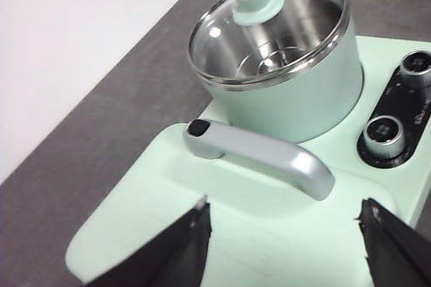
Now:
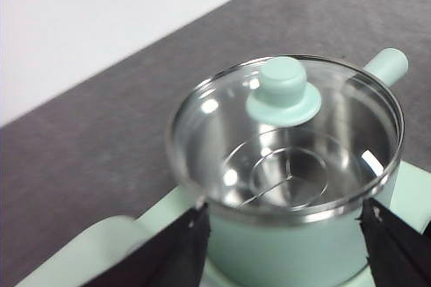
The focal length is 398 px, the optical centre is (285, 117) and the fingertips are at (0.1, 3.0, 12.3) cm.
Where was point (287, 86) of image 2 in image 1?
out of view
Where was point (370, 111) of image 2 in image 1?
[327, 1]
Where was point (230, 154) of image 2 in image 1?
[241, 64]
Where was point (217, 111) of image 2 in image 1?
[221, 35]
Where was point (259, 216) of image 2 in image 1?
[259, 81]
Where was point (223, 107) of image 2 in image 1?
[225, 31]
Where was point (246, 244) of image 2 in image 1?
[257, 104]
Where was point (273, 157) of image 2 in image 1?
[271, 58]
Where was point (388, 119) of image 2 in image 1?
out of view
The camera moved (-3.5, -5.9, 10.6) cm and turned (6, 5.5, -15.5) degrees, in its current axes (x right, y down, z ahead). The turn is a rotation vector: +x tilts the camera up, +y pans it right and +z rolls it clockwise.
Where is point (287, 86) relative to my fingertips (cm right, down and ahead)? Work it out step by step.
Match in image 1: out of view, so can't triangulate
Estimated depth ≈ 24.0 cm
Right of the camera = (x - centre x) * depth / focal length = (287 - 285) * 24.0 / 398 = 0.1 cm
Down from the camera = (y - centre y) * depth / focal length = (86 - 117) * 24.0 / 398 = -1.9 cm
Offset = (right, down, depth) - fingertips = (0.1, -1.9, 24.0) - (0.1, 3.0, 12.3) = (0.0, -4.9, 11.7) cm
If I closed now, would that point be between the fingertips? no
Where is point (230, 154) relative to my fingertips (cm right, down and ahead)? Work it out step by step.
Match in image 1: (241, 64)
Lens distortion: small
Corrected for the turn = (241, 64) rotated by (-6, -5.5, 15.5) degrees = (213, 90)
Shift in y = 90 - 154 = -64 px
Pixels from centre = 90 - 117 = -27 px
Depth = (focal length * move down - pixels from centre * move ahead) / shift = (398 * (-5.9) - (-27) * 10.6) / (-64) = (-2348.2 - (-286.2)) / (-64) = -2062 / (-64) = 32.2 cm
Right of the camera = (x - centre x) * depth / focal length = (230 - 285) * 32.2 / 398 = -4.4 cm
Down from the camera = (y - centre y) * depth / focal length = (154 - 117) * 32.2 / 398 = 3.0 cm
Offset = (right, down, depth) - fingertips = (-4.4, 3.0, 32.2) - (0.1, 3.0, 12.3) = (-4.5, 0.0, 19.9) cm
If I closed now, would that point be between the fingertips? no
